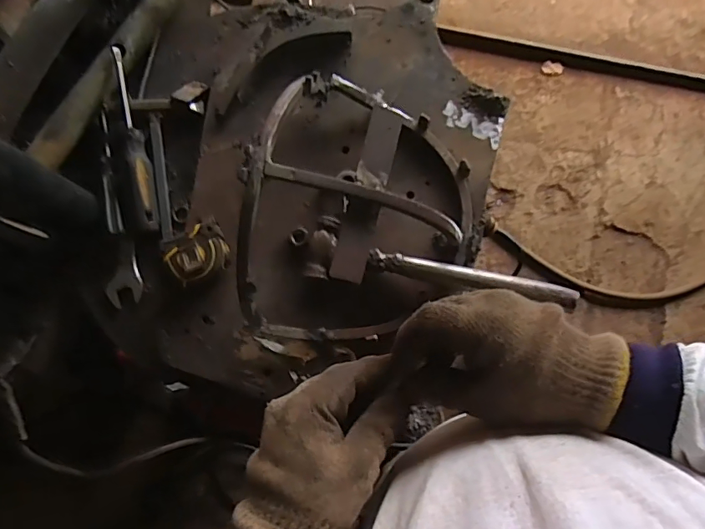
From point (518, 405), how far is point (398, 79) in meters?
0.338

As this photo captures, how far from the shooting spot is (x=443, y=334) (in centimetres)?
32.0

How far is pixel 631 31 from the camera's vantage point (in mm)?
1371

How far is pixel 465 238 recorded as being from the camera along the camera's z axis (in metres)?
0.459

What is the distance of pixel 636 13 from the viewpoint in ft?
4.521

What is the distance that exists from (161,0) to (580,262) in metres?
1.140

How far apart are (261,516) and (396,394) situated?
118mm

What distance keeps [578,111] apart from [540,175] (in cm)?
19.4

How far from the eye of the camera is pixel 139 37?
507 millimetres

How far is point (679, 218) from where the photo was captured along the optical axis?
1.312 metres

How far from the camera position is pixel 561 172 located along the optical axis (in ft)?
4.361

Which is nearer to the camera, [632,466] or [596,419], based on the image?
[632,466]

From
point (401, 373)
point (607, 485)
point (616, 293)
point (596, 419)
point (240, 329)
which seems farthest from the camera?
point (616, 293)

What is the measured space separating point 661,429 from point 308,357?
27.9cm

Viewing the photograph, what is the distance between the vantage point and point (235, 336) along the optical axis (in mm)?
464

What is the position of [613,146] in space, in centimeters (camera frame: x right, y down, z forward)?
(67.9, -30.5, 132.4)

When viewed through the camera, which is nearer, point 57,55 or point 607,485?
point 607,485

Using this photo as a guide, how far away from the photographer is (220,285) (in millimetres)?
471

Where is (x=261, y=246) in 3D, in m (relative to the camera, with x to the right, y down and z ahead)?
(-0.089, -0.017, 0.469)

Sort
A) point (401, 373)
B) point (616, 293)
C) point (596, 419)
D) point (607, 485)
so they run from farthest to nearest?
1. point (616, 293)
2. point (401, 373)
3. point (596, 419)
4. point (607, 485)

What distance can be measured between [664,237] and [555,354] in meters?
1.224

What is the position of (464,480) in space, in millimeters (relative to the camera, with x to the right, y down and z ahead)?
(66, 128, 288)
